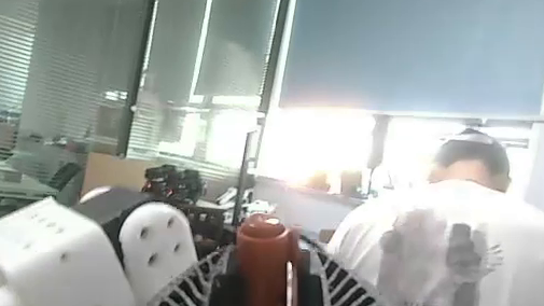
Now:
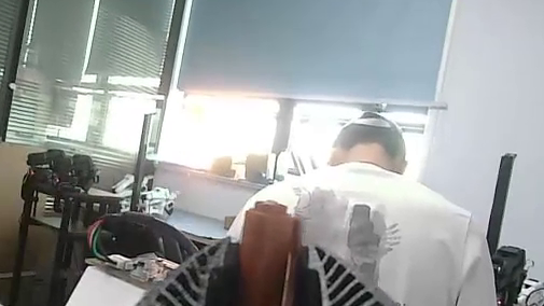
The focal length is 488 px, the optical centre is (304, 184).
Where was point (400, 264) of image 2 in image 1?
[502, 285]
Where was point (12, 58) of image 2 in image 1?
[133, 83]
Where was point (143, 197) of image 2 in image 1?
[244, 209]
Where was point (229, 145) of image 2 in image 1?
[326, 160]
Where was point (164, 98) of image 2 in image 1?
[264, 116]
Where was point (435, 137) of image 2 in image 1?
[541, 152]
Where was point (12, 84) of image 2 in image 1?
[133, 107]
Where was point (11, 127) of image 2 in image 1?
[131, 145]
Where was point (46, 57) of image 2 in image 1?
[162, 81]
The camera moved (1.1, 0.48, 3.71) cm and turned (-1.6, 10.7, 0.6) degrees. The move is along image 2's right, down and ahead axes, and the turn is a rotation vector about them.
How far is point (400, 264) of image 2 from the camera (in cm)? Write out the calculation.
Match in image 1: (502, 285)
Lens distortion: small
Corrected for the turn = (502, 285) rotated by (1.6, -10.7, -0.6) degrees = (402, 264)
Shift in x = 402 - 400 = 2 px, too small to triangulate
Depth ~ 80.8 cm
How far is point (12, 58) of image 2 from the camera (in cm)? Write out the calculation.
Match in image 1: (133, 83)
Lens distortion: small
Corrected for the turn = (133, 83) rotated by (1.6, -10.7, -0.6) degrees = (19, 61)
Shift in x = 19 - 12 = 7 px, too small to triangulate
Depth ~ 245.4 cm
